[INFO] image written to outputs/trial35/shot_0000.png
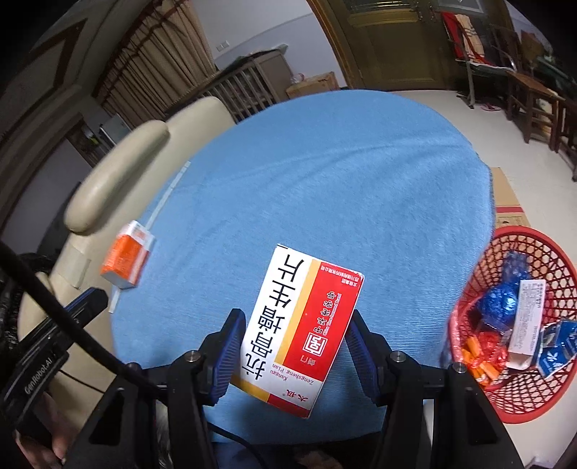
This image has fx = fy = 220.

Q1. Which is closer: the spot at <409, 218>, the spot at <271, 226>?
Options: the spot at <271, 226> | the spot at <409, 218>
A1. the spot at <409, 218>

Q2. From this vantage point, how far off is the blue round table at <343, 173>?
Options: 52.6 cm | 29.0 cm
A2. 29.0 cm

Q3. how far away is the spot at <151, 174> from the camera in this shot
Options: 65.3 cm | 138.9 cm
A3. 65.3 cm

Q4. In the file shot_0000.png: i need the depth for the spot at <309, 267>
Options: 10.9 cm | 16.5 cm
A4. 10.9 cm

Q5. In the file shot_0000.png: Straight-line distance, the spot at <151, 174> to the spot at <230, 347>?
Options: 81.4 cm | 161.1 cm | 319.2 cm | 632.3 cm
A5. 81.4 cm

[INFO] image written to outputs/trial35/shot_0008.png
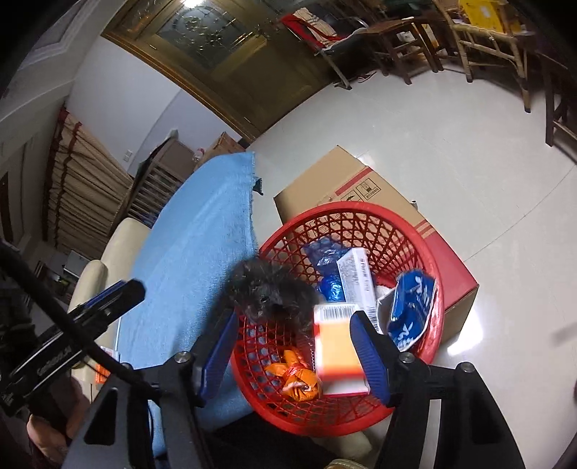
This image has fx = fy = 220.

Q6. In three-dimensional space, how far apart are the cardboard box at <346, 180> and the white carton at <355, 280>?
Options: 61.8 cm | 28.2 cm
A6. 28.2 cm

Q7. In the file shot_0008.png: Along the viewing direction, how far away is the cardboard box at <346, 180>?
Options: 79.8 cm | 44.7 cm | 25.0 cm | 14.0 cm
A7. 44.7 cm

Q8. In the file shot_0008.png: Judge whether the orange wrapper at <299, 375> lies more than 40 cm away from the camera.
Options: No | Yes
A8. No

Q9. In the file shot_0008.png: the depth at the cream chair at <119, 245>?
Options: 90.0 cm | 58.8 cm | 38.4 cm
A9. 90.0 cm

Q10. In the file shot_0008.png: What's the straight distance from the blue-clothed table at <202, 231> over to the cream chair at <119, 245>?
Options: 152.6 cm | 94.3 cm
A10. 94.3 cm

